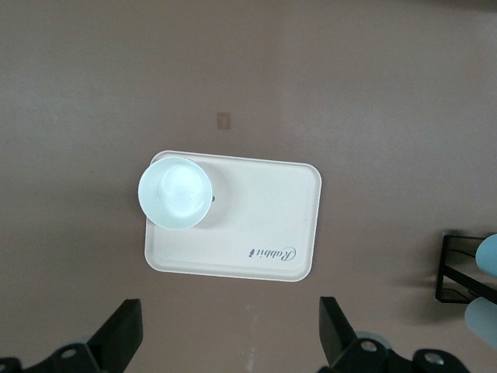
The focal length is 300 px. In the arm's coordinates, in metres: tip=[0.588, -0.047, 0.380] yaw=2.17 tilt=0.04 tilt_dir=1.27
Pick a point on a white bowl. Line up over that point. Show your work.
White bowl: pixel (175, 193)
Where the gripper would land: (240, 198)
Error right in the image ≈ -0.111 m
Error up in the image ≈ 0.014 m
Image right, in the arm's axes = (cos(yaw), sin(yaw)) = (cos(2.17), sin(2.17)) = (-0.564, 0.826)
Image up, in the arm's axes = (-sin(yaw), cos(yaw)) = (-0.826, -0.564)
Move = error right · image right + error up · image up = -0.111 · (-0.564, 0.826) + 0.014 · (-0.826, -0.564) = (0.051, -0.100) m
New position = tip + move = (0.588, -0.047) + (0.051, -0.100) = (0.639, -0.147) m
Distance to move = √(0.051² + (-0.100)²) = 0.112 m
Lined up before the move (within 0.02 m)? 0.112 ≥ 0.02, so no
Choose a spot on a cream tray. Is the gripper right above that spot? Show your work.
Cream tray: pixel (256, 225)
Where the gripper would land: (240, 198)
Error right in the image ≈ 0.029 m
Error up in the image ≈ -0.051 m
Image right, in the arm's axes = (cos(yaw), sin(yaw)) = (cos(2.17), sin(2.17)) = (-0.564, 0.826)
Image up, in the arm's axes = (-sin(yaw), cos(yaw)) = (-0.826, -0.564)
Move = error right · image right + error up · image up = 0.029 · (-0.564, 0.826) + (-0.051) · (-0.826, -0.564) = (0.026, 0.053) m
New position = tip + move = (0.588, -0.047) + (0.026, 0.053) = (0.614, 0.006) m
Distance to move = √(0.026² + 0.053²) = 0.059 m
Lined up (within 0.02 m)? 0.059 ≥ 0.02, so no
